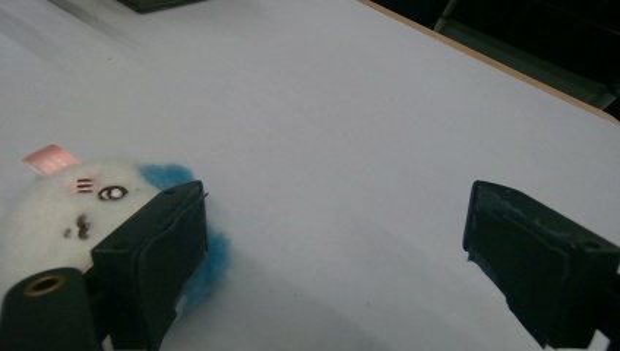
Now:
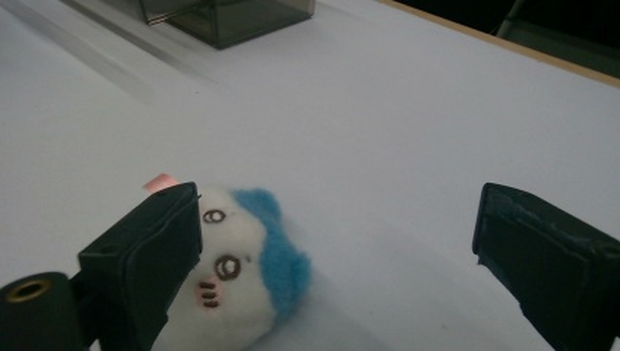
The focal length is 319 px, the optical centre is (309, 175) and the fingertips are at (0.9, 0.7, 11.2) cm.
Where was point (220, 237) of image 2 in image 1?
[118, 215]
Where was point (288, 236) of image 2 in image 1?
[206, 215]
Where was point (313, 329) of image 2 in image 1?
[230, 315]
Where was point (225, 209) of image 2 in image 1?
[128, 185]
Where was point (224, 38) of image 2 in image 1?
[146, 1]
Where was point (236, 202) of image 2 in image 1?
[142, 178]
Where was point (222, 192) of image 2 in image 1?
[127, 166]
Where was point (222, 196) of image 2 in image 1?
[126, 171]
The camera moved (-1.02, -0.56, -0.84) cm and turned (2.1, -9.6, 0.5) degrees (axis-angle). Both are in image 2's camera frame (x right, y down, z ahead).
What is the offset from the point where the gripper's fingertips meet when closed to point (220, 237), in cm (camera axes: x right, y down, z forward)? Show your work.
Match in image 1: (118, 215)
Lens distortion: small
Corrected for the turn = (118, 215) rotated by (-2.1, 9.6, -0.5) degrees = (184, 225)
Parallax in x = 184 - 220 = -36 px
Pixels from centre = 184 - 309 = -125 px
Depth = (focal length × move right - pixels from centre × move ahead) / parallax = (319 × (-1.02) - (-125) × (-0.84)) / (-36) = (-325.38 - 105) / (-36) = -430.38 / (-36) = 12.0 cm
Right of the camera = (x - centre x) × depth / focal length = (220 - 309) × 12.0 / 319 = -3.3 cm
Down from the camera = (y - centre y) × depth / focal length = (237 - 175) × 12.0 / 319 = 2.3 cm
Offset = (right, down, depth) - fingertips = (-3.3, 2.3, 12.0) - (0.9, 0.7, 11.2) = (-4.2, 1.6, 0.8) cm
Between the fingers? no
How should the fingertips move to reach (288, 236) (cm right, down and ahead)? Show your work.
Match in image 1: (206, 215)
Lens distortion: small
Corrected for the turn = (206, 215) rotated by (-2.1, 9.6, -0.5) degrees = (263, 226)
Parallax in x = 263 - 288 = -25 px
Pixels from centre = 263 - 309 = -46 px
Depth = (focal length × move right - pixels from centre × move ahead) / parallax = (319 × (-1.02) - (-46) × (-0.84)) / (-25) = (-325.38 - 38.64) / (-25) = -364.02 / (-25) = 14.6 cm
Right of the camera = (x - centre x) × depth / focal length = (288 - 309) × 14.6 / 319 = -1.0 cm
Down from the camera = (y - centre y) × depth / focal length = (236 - 175) × 14.6 / 319 = 2.8 cm
Offset = (right, down, depth) - fingertips = (-1.0, 2.8, 14.6) - (0.9, 0.7, 11.2) = (-1.9, 2.1, 3.4) cm
Between the fingers? no
